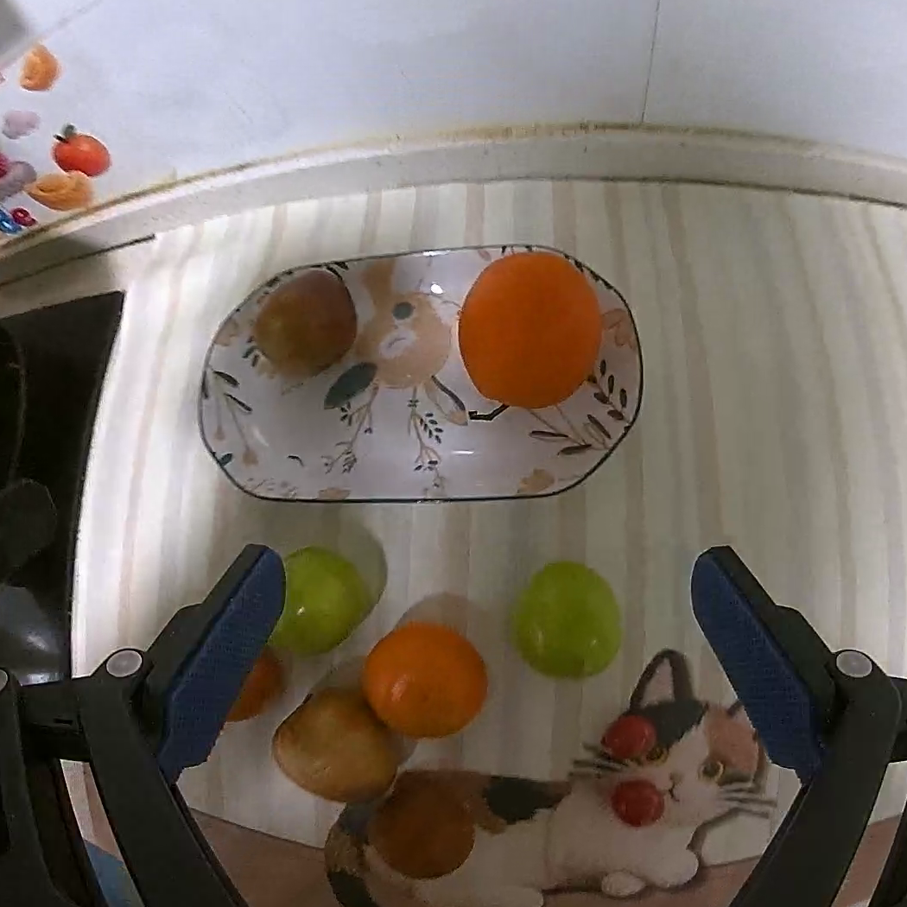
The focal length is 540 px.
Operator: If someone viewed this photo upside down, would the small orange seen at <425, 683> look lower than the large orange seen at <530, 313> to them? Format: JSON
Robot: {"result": "no"}
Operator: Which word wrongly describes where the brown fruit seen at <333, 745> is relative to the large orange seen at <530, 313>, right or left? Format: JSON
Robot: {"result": "right"}
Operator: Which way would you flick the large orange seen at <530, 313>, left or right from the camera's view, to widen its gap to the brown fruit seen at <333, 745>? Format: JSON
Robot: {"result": "right"}
